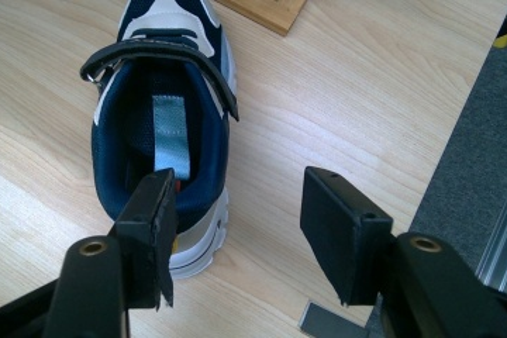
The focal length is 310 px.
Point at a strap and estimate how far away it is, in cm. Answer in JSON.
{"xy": [134, 48], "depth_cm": 15.2}
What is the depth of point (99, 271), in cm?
6.1
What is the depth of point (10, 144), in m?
0.240
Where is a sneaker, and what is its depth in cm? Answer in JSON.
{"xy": [165, 71], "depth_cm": 19.5}
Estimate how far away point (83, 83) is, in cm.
25.3
